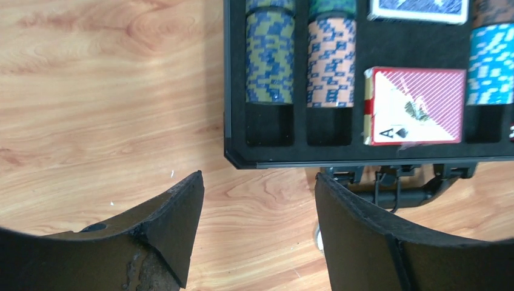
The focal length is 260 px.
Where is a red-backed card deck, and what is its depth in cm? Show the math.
Position in the image: (414, 96)
Edge pixels: (414, 144), (415, 68)
Size in the image = √((415 − 414)² + (144 − 68)²) = 76 px
Physical size ≈ 6.5 cm
Depth = focal length × physical size / size in the image = 260 × 6.5 / 76 = 22.2 cm
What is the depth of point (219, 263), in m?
0.28
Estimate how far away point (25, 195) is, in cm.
24.1
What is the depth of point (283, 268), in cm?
28.7
